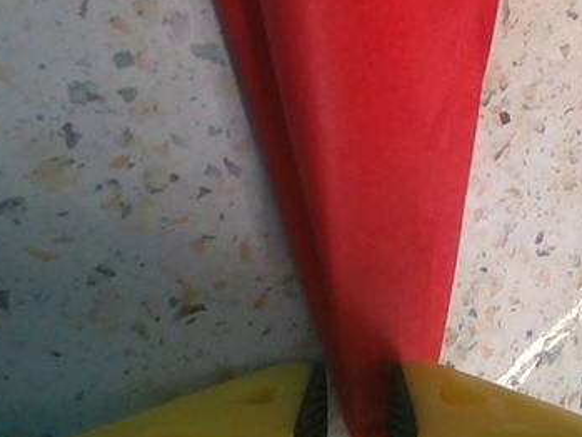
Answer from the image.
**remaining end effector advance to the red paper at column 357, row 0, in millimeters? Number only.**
11

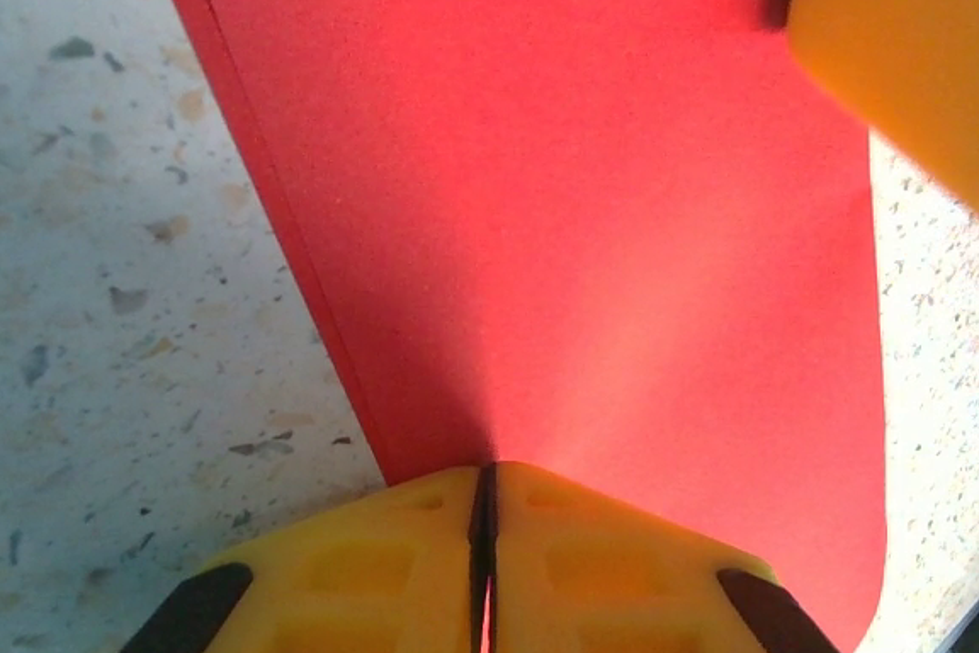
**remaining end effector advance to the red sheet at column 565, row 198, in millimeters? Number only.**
10

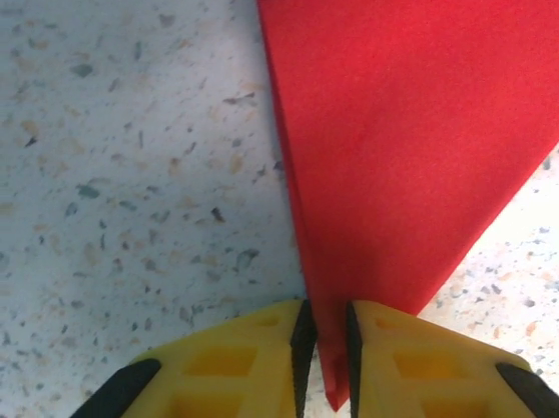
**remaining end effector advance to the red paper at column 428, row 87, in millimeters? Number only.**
16

